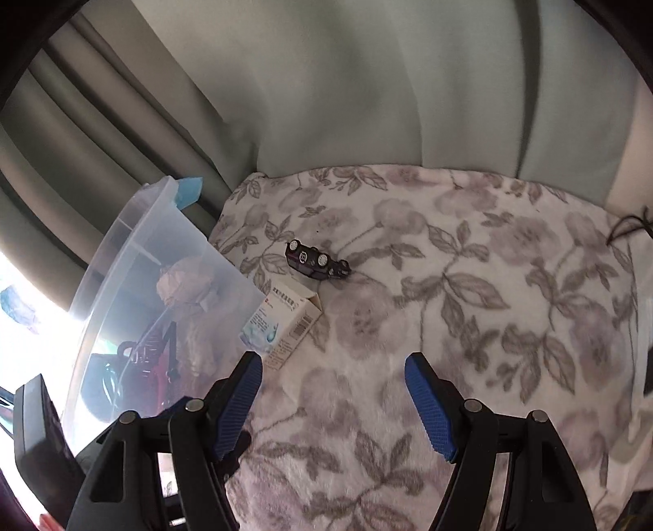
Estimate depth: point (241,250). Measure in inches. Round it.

13 inches, roughly.

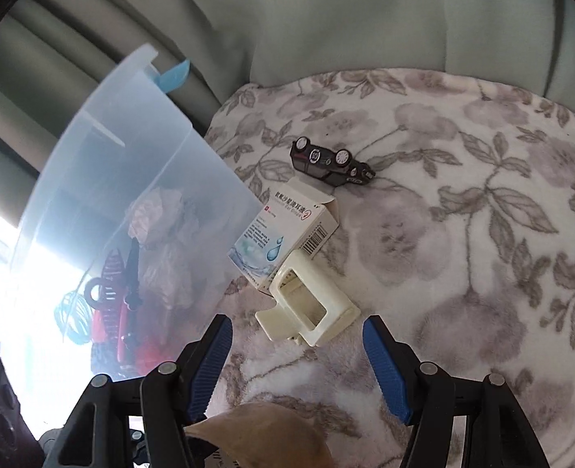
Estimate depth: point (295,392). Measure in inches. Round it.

5 inches, roughly.

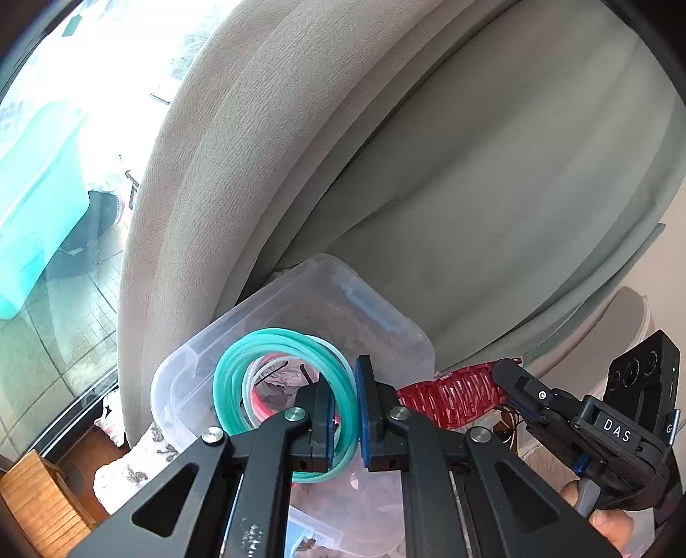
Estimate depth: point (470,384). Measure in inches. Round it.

6 inches, roughly.

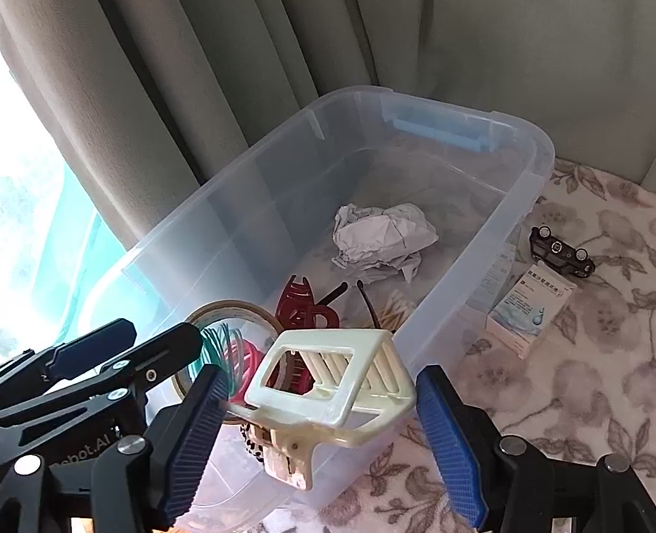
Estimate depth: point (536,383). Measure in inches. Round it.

10 inches, roughly.

